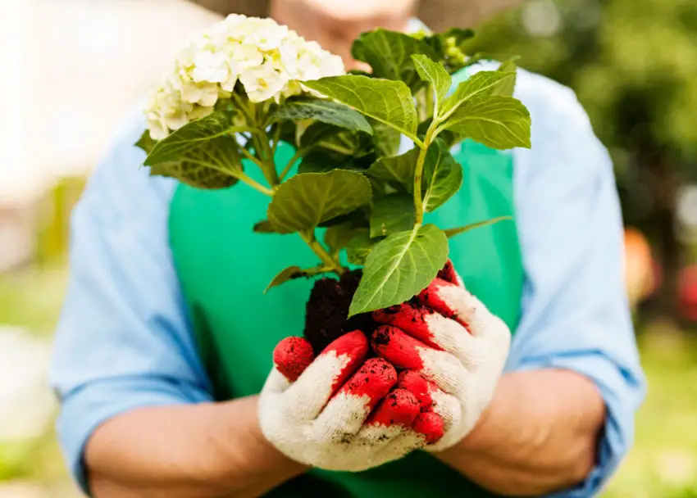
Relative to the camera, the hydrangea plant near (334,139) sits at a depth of 37.9in.
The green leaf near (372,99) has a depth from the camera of 33.8in.
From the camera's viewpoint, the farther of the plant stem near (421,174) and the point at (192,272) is the point at (192,272).
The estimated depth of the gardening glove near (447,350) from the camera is 36.3in.
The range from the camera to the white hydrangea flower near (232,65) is 34.2in.
